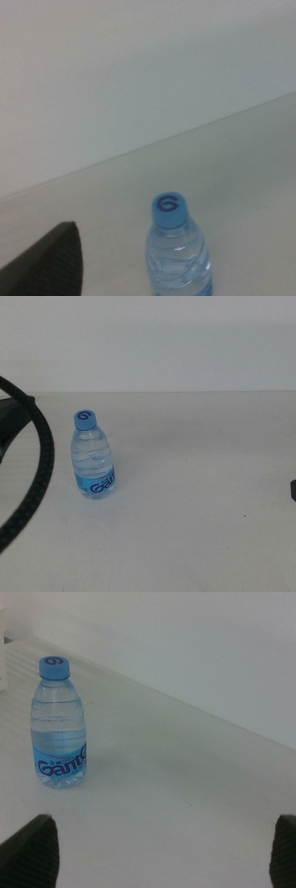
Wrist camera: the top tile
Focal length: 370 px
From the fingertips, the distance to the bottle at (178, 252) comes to 218 mm.
